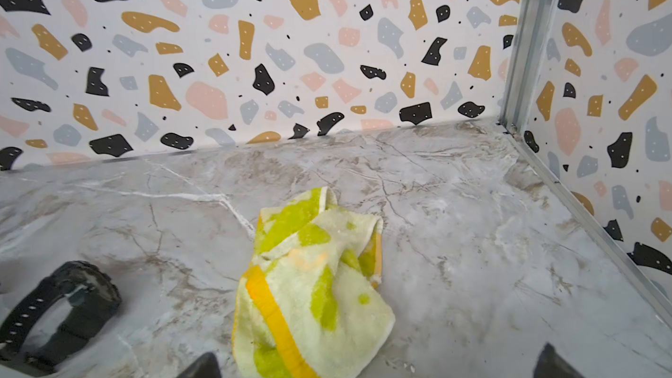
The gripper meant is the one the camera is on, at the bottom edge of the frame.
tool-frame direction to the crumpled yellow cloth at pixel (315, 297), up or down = down
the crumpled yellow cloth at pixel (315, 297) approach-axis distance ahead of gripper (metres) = 0.11
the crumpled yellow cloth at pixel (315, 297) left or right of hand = left
